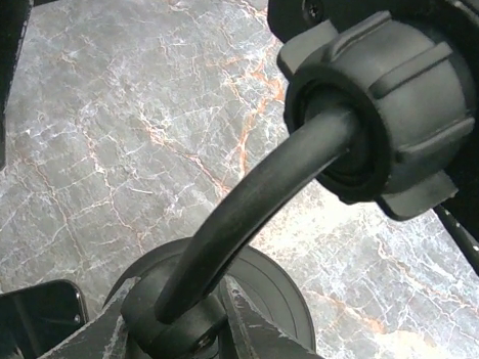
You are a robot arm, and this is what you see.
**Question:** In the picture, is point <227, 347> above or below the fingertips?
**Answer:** In the picture, point <227, 347> is below the fingertips.

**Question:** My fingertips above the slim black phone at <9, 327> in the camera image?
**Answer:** Yes.

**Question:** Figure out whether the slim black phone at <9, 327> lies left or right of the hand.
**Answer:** I'm going with left.

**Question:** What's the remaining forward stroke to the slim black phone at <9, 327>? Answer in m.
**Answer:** 0.031 m.

